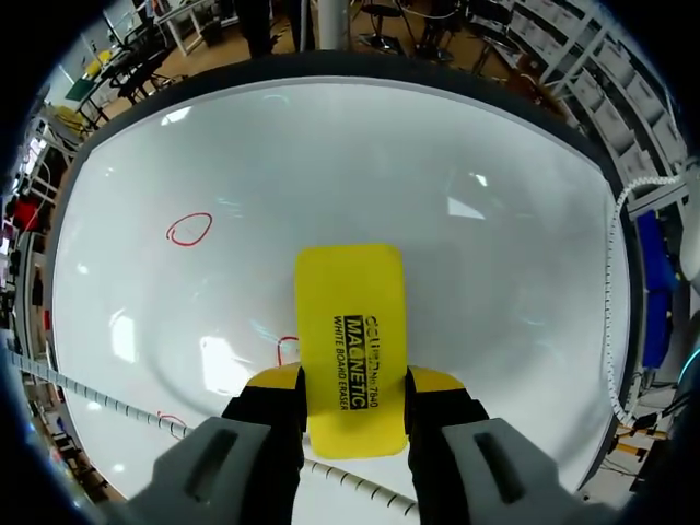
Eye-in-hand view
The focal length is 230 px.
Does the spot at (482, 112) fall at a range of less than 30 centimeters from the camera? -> yep
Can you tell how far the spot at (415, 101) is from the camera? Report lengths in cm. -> 15.6 centimeters
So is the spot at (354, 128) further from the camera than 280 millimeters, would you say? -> nope
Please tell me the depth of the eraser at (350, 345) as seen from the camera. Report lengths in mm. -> 88 millimeters
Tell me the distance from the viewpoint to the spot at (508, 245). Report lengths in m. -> 0.137 meters
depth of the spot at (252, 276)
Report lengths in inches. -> 5.0 inches
